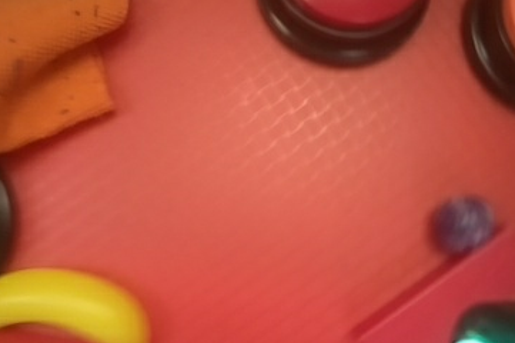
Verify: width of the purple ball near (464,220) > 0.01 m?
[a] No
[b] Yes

b

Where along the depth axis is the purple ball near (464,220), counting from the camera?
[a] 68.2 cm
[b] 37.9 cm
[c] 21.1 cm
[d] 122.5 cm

c

